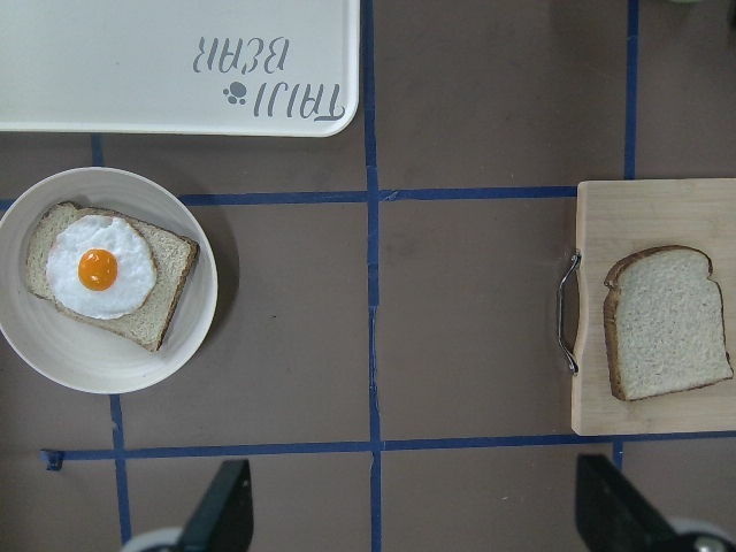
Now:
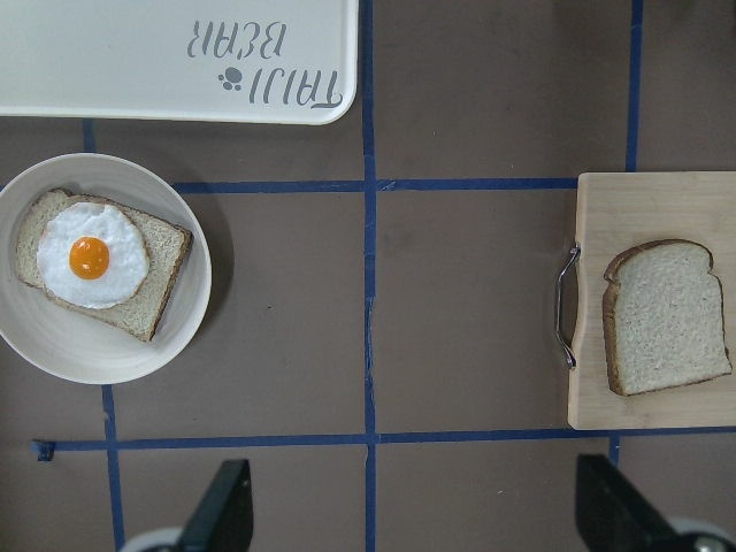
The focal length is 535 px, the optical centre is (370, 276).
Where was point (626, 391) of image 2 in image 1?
[628, 396]
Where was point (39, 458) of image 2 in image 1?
[48, 467]
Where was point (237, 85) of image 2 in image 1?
[242, 99]
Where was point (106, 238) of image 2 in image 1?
[114, 250]
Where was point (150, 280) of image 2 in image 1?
[157, 290]
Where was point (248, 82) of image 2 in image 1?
[253, 96]
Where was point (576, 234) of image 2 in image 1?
[576, 241]
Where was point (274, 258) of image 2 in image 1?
[279, 268]
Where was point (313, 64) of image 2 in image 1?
[316, 78]
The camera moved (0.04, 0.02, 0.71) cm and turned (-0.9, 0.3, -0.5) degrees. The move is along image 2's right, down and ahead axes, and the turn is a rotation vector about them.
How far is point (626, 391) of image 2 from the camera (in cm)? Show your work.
Match in image 1: (628, 396)
Lens distortion: small
With the camera's turn undone = (628, 396) rotated by (0.9, -0.3, 0.5) degrees = (623, 389)
Disparity in x = 623 − 626 = -3 px, too small to triangulate
Depth ≈ 48.2 cm
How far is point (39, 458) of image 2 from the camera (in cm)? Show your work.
Match in image 1: (48, 467)
Lens distortion: small
With the camera's turn undone = (48, 467) rotated by (0.9, -0.3, 0.5) degrees = (44, 455)
Disparity in x = 44 − 39 = 5 px, too small to triangulate
Depth ≈ 49.7 cm
